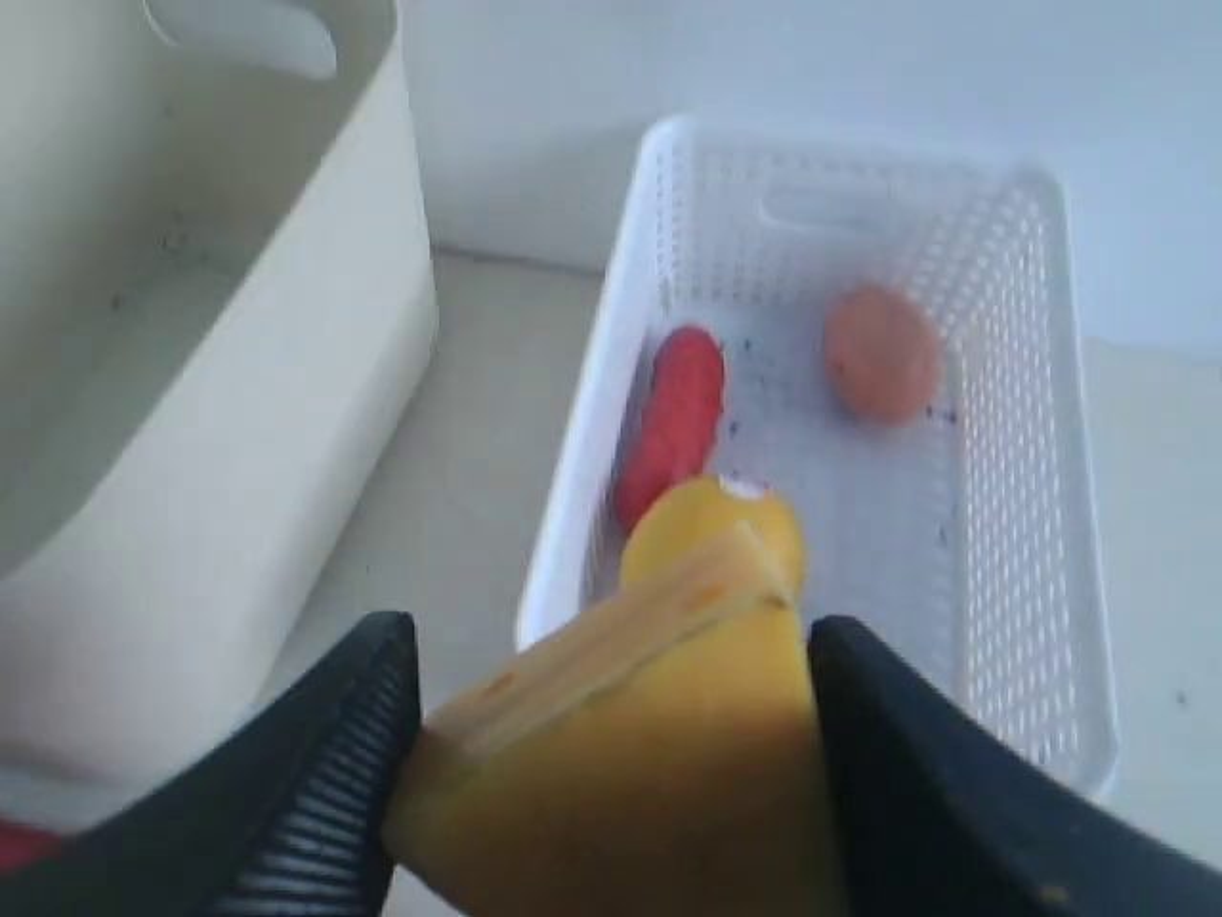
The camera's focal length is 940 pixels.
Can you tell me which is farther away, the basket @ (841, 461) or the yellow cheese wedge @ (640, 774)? basket
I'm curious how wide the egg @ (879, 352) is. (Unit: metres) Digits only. 0.054
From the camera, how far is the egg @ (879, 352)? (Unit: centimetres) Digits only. 35.3
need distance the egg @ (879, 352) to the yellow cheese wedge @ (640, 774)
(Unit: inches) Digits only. 11.5
